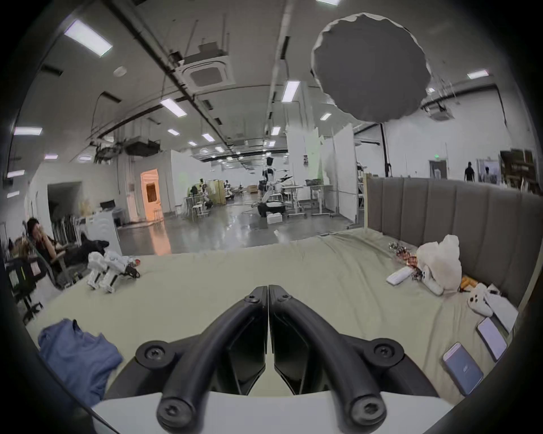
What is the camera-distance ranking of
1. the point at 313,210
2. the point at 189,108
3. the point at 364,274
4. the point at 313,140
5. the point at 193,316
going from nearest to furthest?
the point at 193,316 < the point at 364,274 < the point at 313,140 < the point at 313,210 < the point at 189,108

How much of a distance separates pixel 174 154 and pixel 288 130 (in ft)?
16.35

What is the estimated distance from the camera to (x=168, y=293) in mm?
514

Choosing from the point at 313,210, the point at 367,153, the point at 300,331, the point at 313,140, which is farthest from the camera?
the point at 367,153

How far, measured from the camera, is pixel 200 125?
6.11m

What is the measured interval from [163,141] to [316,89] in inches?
283.66

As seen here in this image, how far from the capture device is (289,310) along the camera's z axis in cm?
7.2

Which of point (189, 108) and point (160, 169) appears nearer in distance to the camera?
point (189, 108)

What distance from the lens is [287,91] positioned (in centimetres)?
347.3

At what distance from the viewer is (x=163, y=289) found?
0.53 m

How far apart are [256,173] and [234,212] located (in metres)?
2.52

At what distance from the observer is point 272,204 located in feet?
13.21

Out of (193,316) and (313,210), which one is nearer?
(193,316)

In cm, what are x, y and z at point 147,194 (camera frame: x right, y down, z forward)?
(-573.9, -104.9, 596.6)

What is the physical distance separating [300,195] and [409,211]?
468.7 centimetres

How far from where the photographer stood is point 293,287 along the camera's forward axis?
0.53m

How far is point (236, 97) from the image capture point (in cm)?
538.6

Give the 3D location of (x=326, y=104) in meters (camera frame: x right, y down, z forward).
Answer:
(2.422, -4.974, 5.693)

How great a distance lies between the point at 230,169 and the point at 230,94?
3366 millimetres

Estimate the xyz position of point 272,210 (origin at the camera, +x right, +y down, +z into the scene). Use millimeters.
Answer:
(24, -182, 3954)

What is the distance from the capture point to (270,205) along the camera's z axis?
13.113 ft

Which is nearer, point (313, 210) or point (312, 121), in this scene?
point (313, 210)

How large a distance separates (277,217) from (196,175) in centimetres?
550.7
